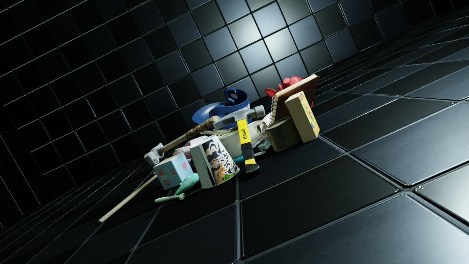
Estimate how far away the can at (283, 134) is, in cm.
99.0
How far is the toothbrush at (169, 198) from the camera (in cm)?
100.3
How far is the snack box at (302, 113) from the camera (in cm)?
95.7
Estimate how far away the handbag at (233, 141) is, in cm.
116.8
